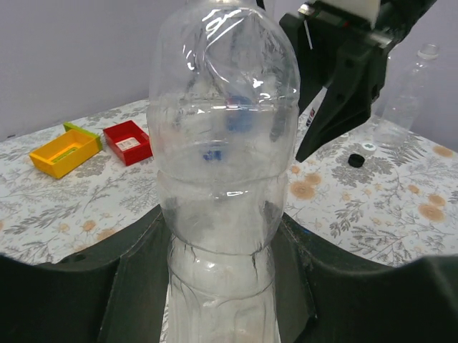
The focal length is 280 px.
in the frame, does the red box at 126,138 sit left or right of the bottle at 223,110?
left
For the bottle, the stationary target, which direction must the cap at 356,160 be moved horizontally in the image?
left
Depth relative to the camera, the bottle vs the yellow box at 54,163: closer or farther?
closer
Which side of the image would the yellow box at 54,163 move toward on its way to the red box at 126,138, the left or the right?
right
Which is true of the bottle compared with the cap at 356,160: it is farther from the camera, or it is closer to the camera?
closer
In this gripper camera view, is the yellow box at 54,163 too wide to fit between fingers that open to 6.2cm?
Yes.
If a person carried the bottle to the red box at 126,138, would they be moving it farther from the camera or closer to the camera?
farther
